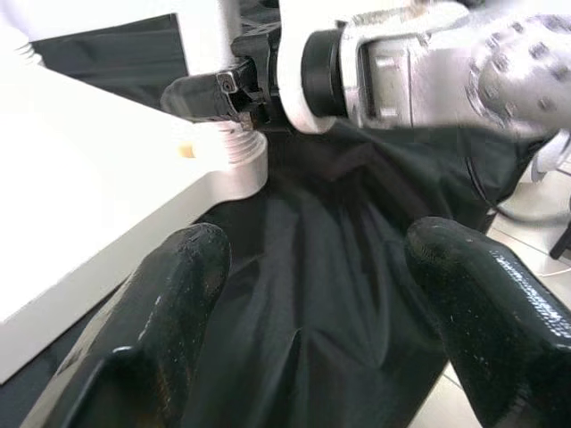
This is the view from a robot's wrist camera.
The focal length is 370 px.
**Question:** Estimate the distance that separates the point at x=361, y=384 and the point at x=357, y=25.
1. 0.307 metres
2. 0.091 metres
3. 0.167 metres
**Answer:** 3

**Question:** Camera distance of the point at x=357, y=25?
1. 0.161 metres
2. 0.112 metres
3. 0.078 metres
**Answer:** 1

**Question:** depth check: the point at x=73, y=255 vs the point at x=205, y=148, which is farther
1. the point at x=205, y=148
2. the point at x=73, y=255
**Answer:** 1

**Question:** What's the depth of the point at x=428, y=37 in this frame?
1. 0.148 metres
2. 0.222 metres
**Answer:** 1

